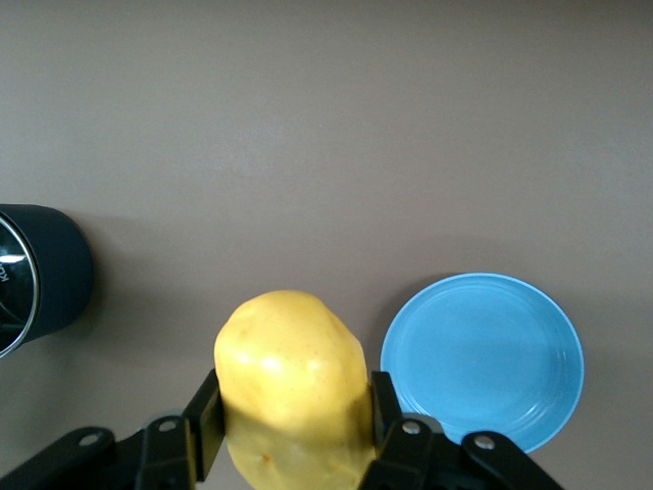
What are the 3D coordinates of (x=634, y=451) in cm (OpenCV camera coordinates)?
(31.6, 21.2, 40.6)

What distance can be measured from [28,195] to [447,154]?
0.497m

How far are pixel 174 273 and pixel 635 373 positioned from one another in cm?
50.7

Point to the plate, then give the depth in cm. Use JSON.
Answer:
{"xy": [482, 358], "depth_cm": 41.4}

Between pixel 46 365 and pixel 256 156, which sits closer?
pixel 256 156

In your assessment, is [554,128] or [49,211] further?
[49,211]

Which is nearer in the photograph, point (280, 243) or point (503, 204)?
point (503, 204)

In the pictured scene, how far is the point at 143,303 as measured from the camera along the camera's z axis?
0.471 meters

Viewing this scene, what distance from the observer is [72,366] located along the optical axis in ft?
1.613

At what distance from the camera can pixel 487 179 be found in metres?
0.404

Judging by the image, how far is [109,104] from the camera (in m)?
0.454

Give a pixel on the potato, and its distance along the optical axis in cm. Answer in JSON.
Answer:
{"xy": [293, 382], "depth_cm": 12.4}

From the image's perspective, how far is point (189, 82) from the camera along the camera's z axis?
43.9cm

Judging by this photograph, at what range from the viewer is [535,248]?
0.403m

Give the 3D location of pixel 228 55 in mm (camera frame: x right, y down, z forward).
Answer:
(-111, -209, 430)

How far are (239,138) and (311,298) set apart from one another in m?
0.332

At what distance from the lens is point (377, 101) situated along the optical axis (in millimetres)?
413

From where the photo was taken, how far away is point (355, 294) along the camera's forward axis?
0.434m

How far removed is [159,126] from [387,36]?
0.269 meters
